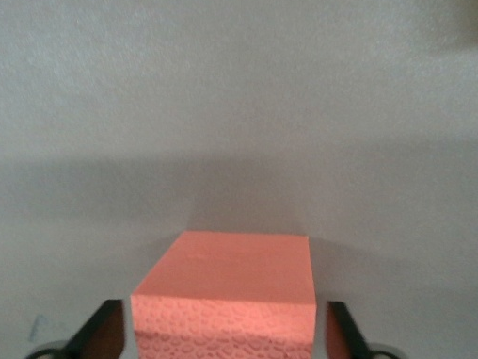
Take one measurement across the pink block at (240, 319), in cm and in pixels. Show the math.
True size ≈ 5.8 cm
Endpoints: (132, 318), (314, 321)
Size in the image = √((314 − 132)² + (321 − 318)²) = 182 px
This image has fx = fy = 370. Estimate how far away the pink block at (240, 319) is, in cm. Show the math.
Depth = focal length × true size / size in the image = 370 × 5.8 / 182 = 11.8 cm
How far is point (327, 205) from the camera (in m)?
0.163
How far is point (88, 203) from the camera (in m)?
0.179
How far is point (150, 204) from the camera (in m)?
0.175
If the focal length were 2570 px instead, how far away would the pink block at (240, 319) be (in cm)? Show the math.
Depth = focal length × true size / size in the image = 2570 × 5.8 / 182 = 81.9 cm
